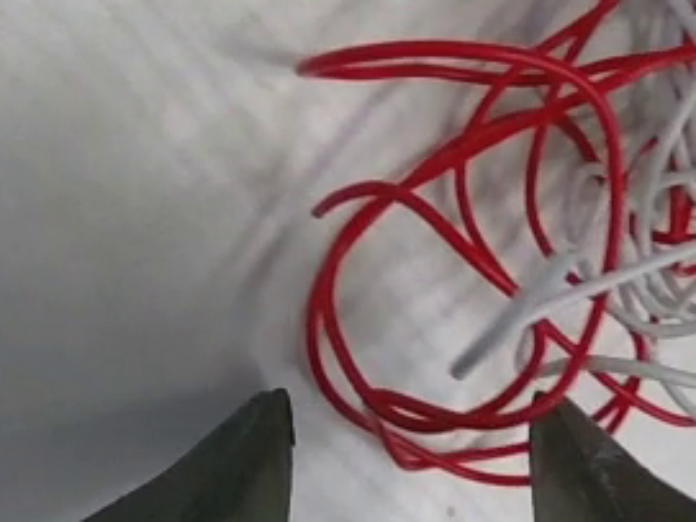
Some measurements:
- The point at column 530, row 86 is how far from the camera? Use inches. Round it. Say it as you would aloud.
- six inches
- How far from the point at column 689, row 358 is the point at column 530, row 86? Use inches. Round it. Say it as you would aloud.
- three inches
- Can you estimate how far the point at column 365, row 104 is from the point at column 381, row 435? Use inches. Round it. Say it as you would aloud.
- two inches
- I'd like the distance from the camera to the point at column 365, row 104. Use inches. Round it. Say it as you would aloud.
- six inches
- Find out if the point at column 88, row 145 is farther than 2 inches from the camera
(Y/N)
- Y
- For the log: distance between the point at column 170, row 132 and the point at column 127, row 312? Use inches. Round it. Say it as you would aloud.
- one inch
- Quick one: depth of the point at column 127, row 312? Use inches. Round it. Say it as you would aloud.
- five inches
